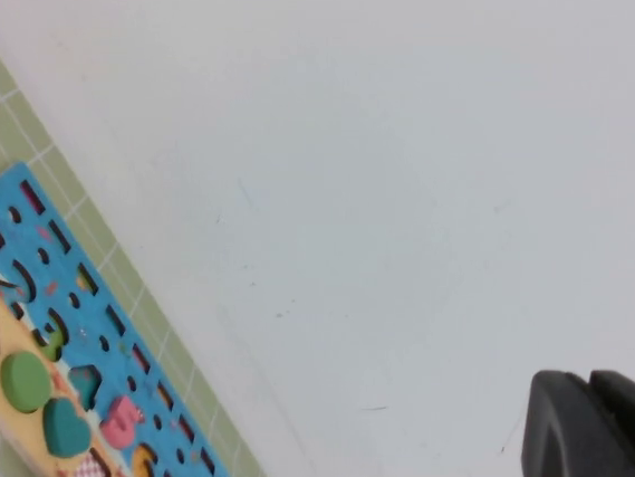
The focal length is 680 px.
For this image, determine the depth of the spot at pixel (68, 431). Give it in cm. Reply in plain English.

The spot at pixel (68, 431) is at a depth of 41.2 cm.

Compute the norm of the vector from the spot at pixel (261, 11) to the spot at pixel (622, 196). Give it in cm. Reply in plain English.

A straight line from the spot at pixel (261, 11) to the spot at pixel (622, 196) would be 35.8 cm long.

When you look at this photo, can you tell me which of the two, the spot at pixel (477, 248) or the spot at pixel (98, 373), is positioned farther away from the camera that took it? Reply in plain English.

Of the spot at pixel (477, 248) and the spot at pixel (98, 373), the more remote from the camera is the spot at pixel (477, 248).

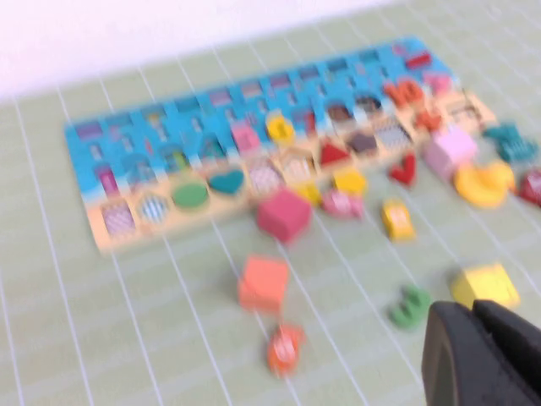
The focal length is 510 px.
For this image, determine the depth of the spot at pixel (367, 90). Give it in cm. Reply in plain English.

The spot at pixel (367, 90) is at a depth of 61.9 cm.

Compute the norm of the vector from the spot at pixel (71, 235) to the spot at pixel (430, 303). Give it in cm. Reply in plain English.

A straight line from the spot at pixel (71, 235) to the spot at pixel (430, 303) would be 33.1 cm long.

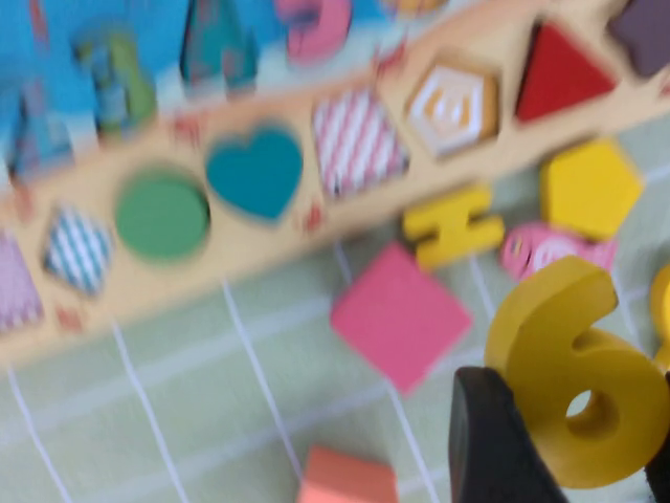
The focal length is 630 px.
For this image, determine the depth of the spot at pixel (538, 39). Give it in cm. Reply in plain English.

The spot at pixel (538, 39) is at a depth of 24.7 cm.

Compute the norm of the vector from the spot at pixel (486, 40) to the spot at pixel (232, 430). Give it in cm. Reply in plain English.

A straight line from the spot at pixel (486, 40) to the spot at pixel (232, 430) would be 19.0 cm long.

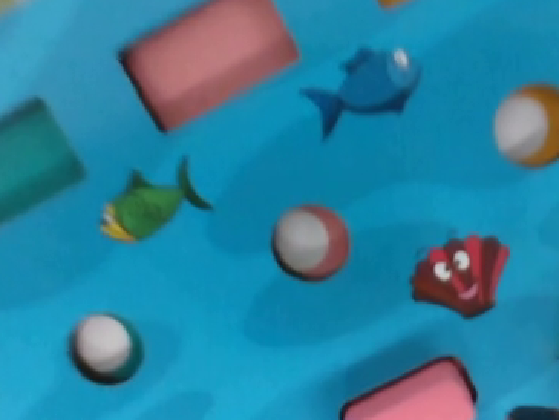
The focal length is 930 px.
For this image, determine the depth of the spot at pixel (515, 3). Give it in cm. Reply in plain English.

The spot at pixel (515, 3) is at a depth of 13.3 cm.

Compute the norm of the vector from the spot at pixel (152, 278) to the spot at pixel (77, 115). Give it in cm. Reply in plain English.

A straight line from the spot at pixel (152, 278) to the spot at pixel (77, 115) would be 2.8 cm long.

